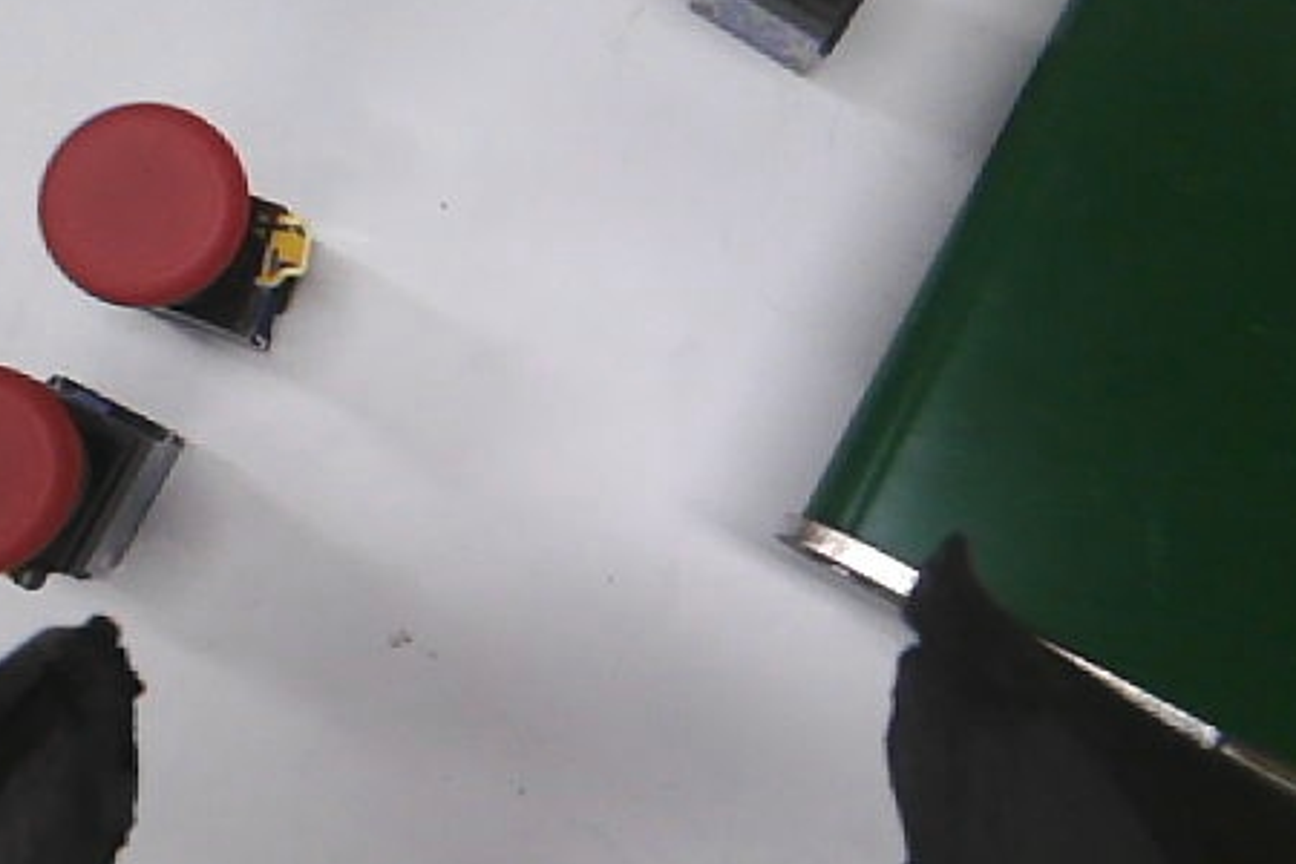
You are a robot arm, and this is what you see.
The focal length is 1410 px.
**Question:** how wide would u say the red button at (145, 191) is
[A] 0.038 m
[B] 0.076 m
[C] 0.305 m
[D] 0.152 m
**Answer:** [A]

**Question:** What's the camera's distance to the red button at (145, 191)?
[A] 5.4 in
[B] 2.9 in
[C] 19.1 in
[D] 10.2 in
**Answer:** [D]

